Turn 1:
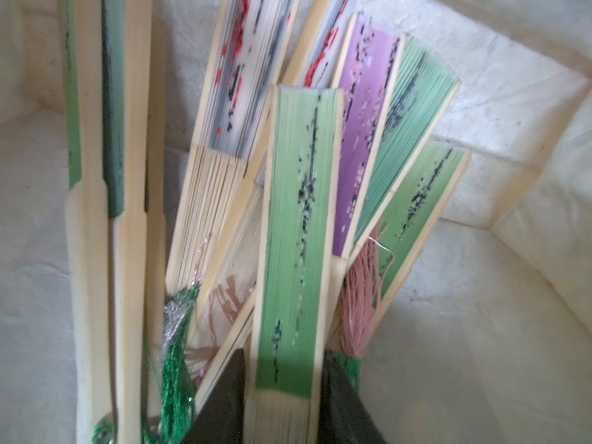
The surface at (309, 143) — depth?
0.078 m
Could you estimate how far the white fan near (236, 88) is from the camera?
0.119 m
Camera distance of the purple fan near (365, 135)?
0.107 m
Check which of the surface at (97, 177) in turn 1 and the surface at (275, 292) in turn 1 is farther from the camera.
The surface at (97, 177) in turn 1
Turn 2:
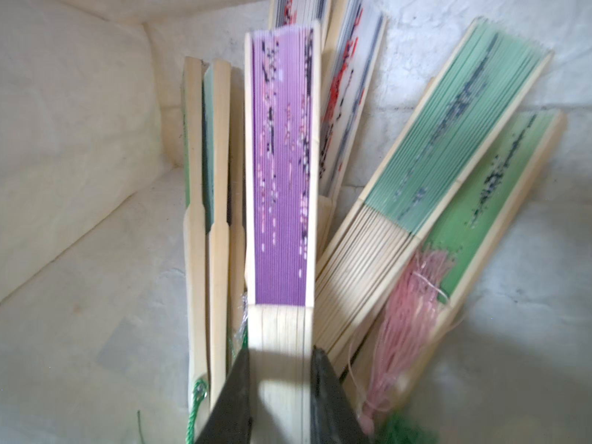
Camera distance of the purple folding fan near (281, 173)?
0.083 m
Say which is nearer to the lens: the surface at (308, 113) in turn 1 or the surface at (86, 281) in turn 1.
The surface at (308, 113) in turn 1
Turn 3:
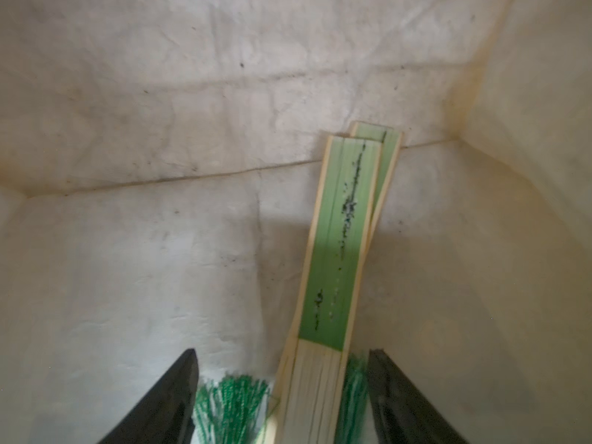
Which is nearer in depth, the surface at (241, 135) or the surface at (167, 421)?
The surface at (167, 421)
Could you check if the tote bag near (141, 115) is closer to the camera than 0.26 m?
Yes
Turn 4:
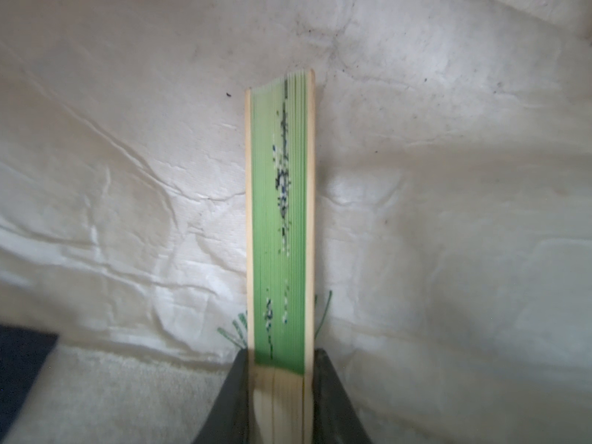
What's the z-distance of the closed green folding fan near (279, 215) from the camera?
0.092 m
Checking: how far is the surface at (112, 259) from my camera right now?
0.097 m
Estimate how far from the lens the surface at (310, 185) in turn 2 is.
0.084 m
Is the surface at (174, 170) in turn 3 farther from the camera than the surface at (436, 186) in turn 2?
Yes
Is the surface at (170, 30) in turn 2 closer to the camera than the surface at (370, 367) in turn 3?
No
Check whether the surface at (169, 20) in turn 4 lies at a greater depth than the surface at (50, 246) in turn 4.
Yes
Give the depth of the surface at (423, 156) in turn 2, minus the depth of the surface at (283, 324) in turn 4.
0.028 m
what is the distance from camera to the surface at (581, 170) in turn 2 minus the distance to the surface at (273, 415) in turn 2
0.036 m
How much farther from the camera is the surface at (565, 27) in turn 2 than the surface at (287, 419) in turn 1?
0.037 m
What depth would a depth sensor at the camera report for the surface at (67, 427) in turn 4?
0.090 m
